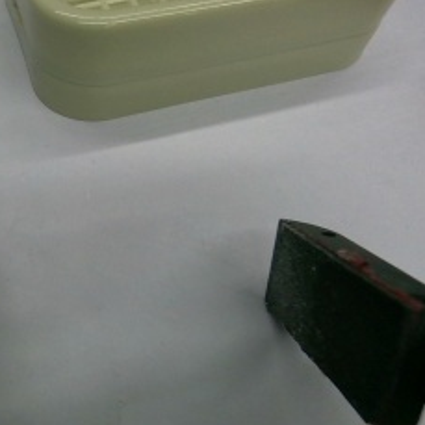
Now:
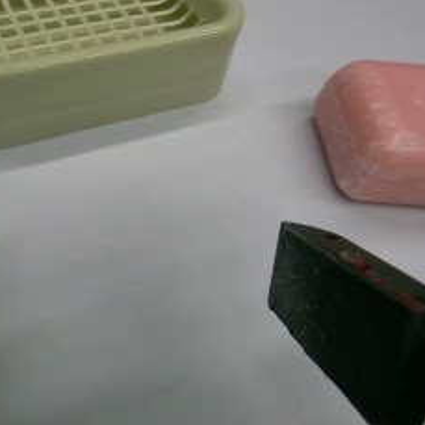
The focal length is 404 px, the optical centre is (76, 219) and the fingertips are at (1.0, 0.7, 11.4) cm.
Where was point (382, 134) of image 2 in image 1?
out of view
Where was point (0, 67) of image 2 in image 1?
[101, 17]
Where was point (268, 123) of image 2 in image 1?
out of view
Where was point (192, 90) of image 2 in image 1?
[330, 54]
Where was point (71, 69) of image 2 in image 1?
[185, 22]
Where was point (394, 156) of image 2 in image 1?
out of view
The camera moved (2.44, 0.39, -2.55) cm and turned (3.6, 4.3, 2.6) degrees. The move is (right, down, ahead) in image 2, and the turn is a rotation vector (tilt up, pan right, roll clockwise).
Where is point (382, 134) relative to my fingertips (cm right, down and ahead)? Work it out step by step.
Same point in image 1: out of view, so can't triangulate
Depth ≈ 13.1 cm
Right of the camera = (x − centre x) × depth / focal length = (382 − 76) × 13.1 / 404 = 9.9 cm
Down from the camera = (y − centre y) × depth / focal length = (134 − 219) × 13.1 / 404 = -2.8 cm
From the fingertips = (right, down, depth) − fingertips = (9.9, -2.8, 13.1) − (1.0, 0.7, 11.4) = (8.9, -3.5, 1.7) cm
Between the fingers? no
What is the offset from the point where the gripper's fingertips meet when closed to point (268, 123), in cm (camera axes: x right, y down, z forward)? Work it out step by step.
Same point in image 1: out of view, so can't triangulate
Depth ≈ 17.0 cm
Right of the camera = (x − centre x) × depth / focal length = (268 − 76) × 17.0 / 404 = 8.1 cm
Down from the camera = (y − centre y) × depth / focal length = (123 − 219) × 17.0 / 404 = -4.0 cm
From the fingertips = (right, down, depth) − fingertips = (8.1, -4.0, 17.0) − (1.0, 0.7, 11.4) = (7.1, -4.7, 5.6) cm
Between the fingers? no
